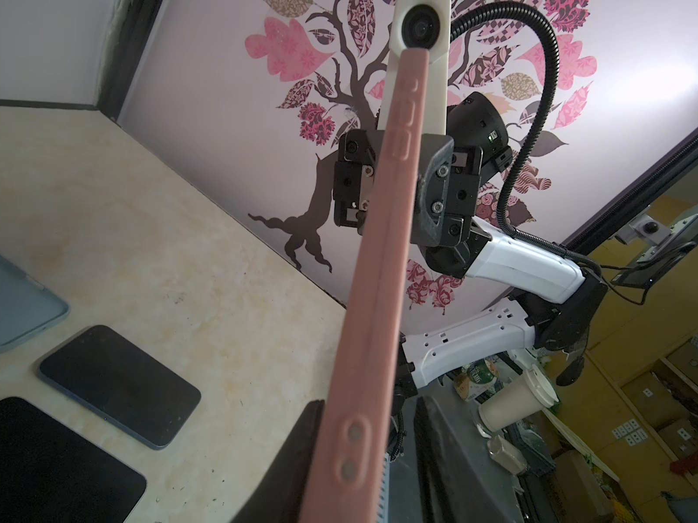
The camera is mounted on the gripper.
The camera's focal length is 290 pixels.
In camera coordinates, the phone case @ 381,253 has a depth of 7.4 centimetres.
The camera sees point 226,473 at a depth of 35.5 centimetres.
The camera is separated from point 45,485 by 26.7 centimetres.
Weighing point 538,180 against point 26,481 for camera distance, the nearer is point 26,481.
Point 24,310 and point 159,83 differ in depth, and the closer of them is point 24,310.
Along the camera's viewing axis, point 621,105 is 54.3 centimetres out.
